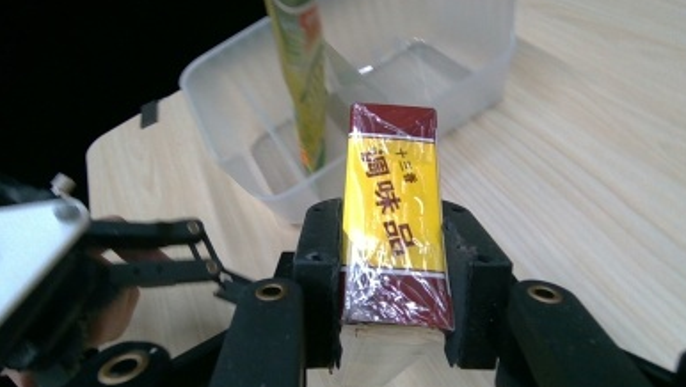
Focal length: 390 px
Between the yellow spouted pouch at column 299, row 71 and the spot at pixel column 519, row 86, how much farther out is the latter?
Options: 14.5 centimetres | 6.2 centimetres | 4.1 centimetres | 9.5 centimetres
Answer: 9.5 centimetres
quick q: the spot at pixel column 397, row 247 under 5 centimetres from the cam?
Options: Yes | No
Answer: No
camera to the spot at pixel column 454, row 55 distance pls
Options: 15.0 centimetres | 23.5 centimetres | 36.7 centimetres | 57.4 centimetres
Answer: 36.7 centimetres
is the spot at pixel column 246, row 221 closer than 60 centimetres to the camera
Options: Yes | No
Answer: Yes
